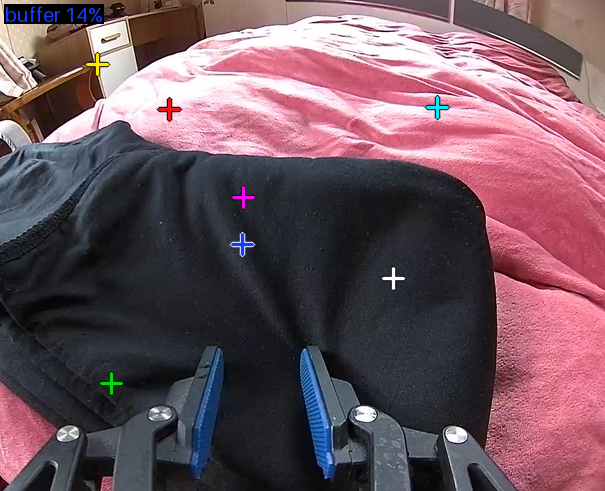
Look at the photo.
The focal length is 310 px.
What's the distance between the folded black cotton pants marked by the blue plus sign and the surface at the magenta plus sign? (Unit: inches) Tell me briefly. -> Looks like 1.1 in.
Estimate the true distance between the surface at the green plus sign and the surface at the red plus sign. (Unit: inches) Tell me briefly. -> Best guess: 12.3 in.
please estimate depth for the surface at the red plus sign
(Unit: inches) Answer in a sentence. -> The depth is 12.2 in.
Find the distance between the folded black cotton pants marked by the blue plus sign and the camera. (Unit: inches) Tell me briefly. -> 5.6 in or so.
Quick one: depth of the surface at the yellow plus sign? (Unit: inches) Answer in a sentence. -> The depth is 42.9 in.
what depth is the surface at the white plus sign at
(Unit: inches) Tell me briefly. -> Roughly 5.1 in from the viewpoint.
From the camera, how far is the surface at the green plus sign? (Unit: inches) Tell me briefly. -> Depth: 3.8 in.
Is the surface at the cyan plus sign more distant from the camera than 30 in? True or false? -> false
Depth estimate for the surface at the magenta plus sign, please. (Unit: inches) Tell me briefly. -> Depth: 6.1 in.
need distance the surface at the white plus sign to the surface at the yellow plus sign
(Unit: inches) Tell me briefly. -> About 66.5 in, straight-line.
